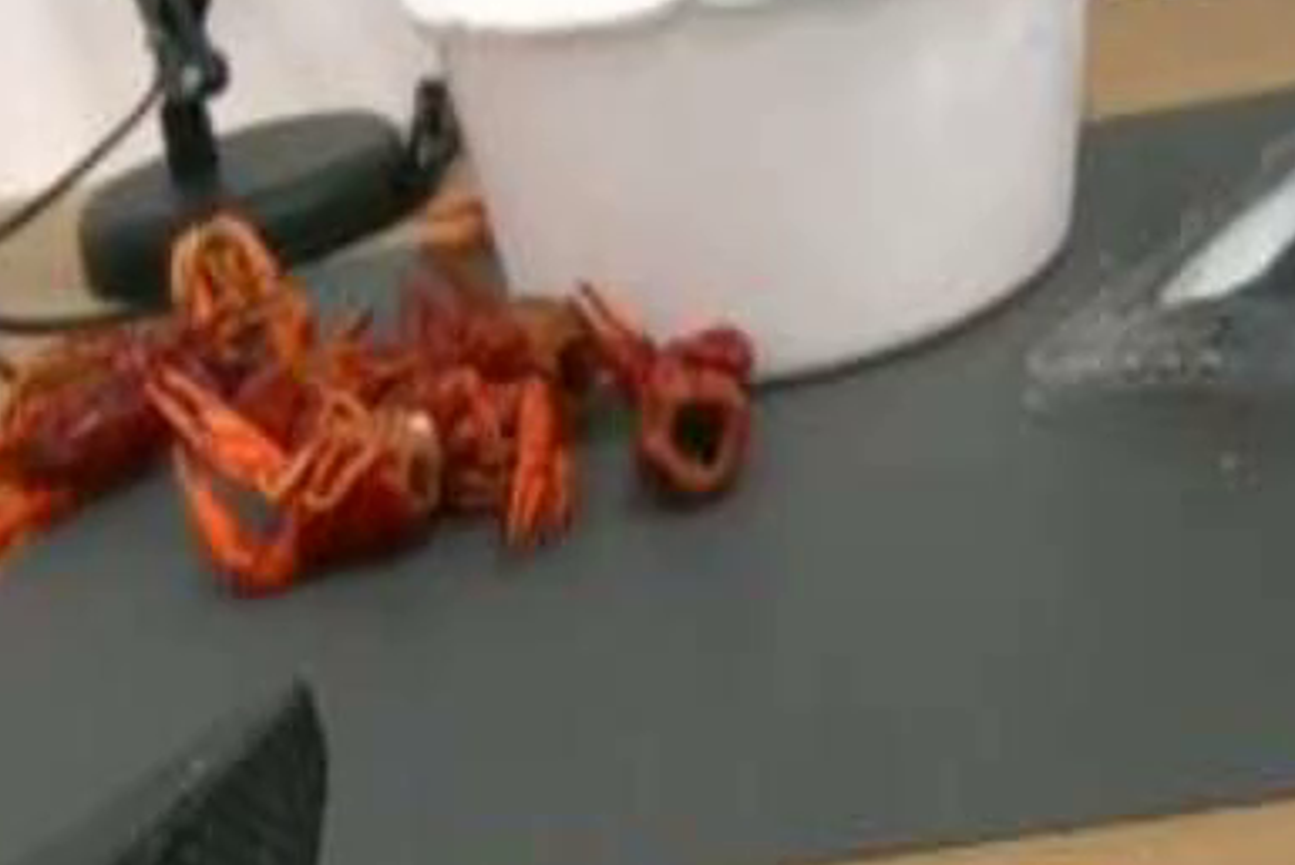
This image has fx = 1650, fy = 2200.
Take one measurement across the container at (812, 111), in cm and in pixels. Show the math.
True size ≈ 18.3 cm
Opposite edges: (483, 190), (1081, 47)
Size in pixels = √((1081 - 483)² + (190 - 47)²) = 615 px
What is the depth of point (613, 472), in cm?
45.1
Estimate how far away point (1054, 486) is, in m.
0.405
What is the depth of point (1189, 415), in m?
0.424
